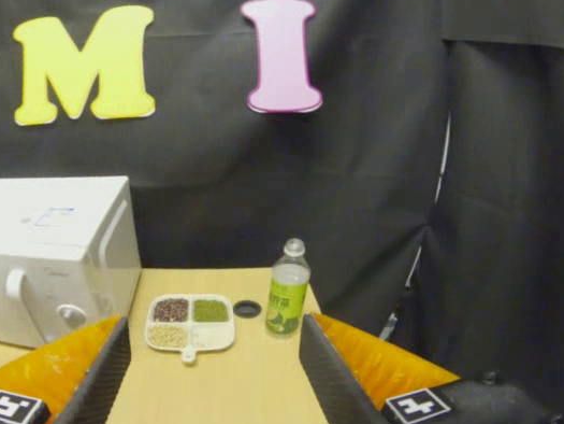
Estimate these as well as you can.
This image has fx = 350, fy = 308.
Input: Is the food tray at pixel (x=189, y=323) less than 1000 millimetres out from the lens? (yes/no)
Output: Yes
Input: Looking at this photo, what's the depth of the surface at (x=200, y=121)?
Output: Roughly 745 millimetres from the viewpoint.
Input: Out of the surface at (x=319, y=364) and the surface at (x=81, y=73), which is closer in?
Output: Looks like the surface at (x=319, y=364).
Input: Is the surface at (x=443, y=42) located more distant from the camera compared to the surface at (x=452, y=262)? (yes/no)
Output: No
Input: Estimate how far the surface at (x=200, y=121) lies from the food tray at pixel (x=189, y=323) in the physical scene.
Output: Just about 499 millimetres.
